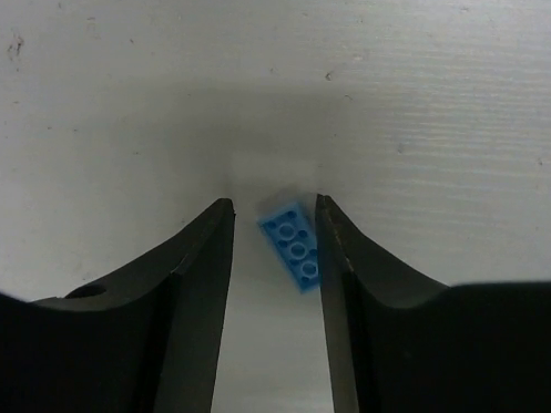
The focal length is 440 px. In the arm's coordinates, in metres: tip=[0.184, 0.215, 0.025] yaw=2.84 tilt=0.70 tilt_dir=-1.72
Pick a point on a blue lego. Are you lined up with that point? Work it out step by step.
Blue lego: at (288, 229)
Going straight down, the gripper lands at: (276, 202)
Error right in the picture ~ 0.005 m
Error up in the picture ~ -0.009 m
Picture right, in the arm's axes = (cos(yaw), sin(yaw)) = (cos(2.84), sin(2.84)) = (-0.955, 0.297)
Picture up, in the arm's axes = (-sin(yaw), cos(yaw)) = (-0.297, -0.955)
Move = error right * picture right + error up * picture up = 0.005 * (-0.955, 0.297) + (-0.009) * (-0.297, -0.955) = (-0.002, 0.010) m
Target = tip + move = (0.184, 0.215) + (-0.002, 0.010) = (0.182, 0.225) m
Distance to move = sqrt((-0.002)**2 + 0.010**2) = 0.010 m
Lined up (within 0.02 m)? 0.010 < 0.02, so yes
